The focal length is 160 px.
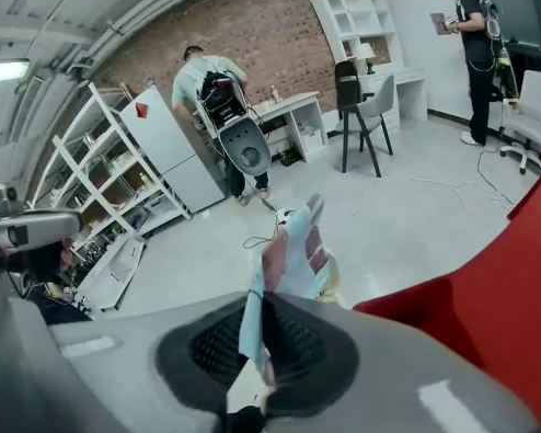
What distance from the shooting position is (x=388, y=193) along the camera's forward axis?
113.7cm

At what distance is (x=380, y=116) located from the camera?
1.205 m

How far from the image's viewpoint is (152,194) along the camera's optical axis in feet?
5.982

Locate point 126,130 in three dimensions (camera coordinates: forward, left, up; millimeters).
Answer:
(1497, 1798, 1065)

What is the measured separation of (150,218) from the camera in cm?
214.3

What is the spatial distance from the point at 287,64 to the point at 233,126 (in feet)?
4.665

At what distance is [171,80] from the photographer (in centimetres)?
150.2

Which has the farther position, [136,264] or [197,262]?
[136,264]

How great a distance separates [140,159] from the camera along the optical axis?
1453mm

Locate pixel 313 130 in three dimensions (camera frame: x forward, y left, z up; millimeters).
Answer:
(1857, -539, 1039)

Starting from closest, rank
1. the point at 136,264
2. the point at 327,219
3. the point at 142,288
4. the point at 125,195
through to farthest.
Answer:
the point at 327,219 → the point at 142,288 → the point at 136,264 → the point at 125,195

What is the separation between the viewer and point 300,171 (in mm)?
1849

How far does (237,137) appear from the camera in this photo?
118.1cm

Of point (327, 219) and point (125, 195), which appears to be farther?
point (125, 195)

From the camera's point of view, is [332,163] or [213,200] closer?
[332,163]

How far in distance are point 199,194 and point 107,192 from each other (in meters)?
1.868

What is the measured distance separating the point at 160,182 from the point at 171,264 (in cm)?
95.7

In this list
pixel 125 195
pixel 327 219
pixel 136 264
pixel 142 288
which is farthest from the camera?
pixel 125 195

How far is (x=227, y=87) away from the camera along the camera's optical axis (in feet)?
3.181

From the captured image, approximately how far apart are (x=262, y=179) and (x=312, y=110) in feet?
3.468

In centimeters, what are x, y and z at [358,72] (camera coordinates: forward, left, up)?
(148.5, -110.0, 171.9)

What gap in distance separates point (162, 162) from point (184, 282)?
1303 millimetres

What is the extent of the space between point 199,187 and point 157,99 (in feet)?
3.562
